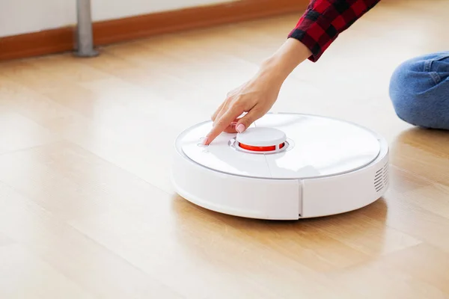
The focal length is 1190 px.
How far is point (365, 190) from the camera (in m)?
1.933
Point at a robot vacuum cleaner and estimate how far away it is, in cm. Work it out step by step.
Location: (283, 168)
Opposite edges: (172, 170), (388, 165)
Apparent span = √((388 − 172)² + (170 − 165)²) = 216 px
Real span ≈ 35.0 cm
Distance = focal length × real span / apparent span = 1190 × 35.0 / 216 = 192.8 cm
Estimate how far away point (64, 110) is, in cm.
245.5
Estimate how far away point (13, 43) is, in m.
2.819
